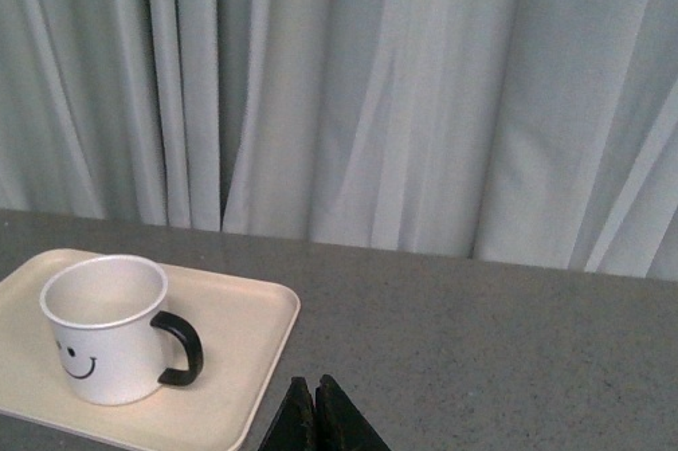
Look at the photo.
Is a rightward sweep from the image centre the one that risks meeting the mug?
no
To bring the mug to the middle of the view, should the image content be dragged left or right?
right
